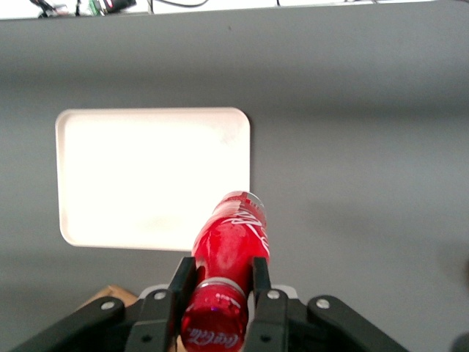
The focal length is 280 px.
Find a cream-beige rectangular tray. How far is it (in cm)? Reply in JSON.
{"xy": [145, 174], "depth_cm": 54.0}
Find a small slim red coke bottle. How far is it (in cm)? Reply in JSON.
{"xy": [231, 237], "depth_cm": 16.9}
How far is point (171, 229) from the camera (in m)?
0.545
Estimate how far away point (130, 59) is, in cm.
52.7
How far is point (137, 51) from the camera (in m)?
0.525
